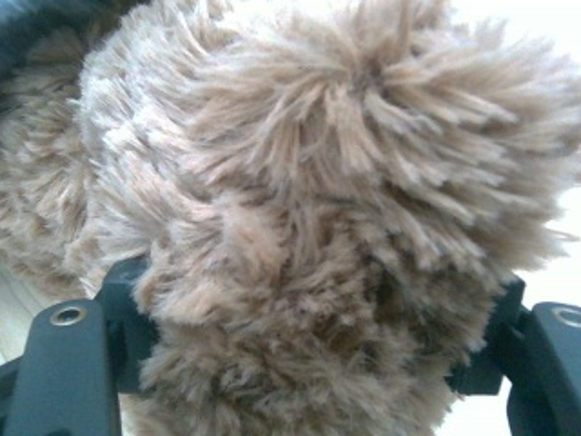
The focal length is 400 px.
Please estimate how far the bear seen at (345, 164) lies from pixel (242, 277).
It comes to 2.5cm.
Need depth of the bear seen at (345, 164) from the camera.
Around 6.4cm.
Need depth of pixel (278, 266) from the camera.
Pixel (278, 266) sits about 6.6cm away.
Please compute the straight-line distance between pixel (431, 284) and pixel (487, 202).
~1.6cm
